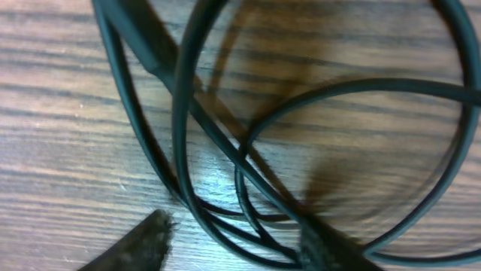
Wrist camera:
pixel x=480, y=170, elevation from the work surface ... 0.0 inches
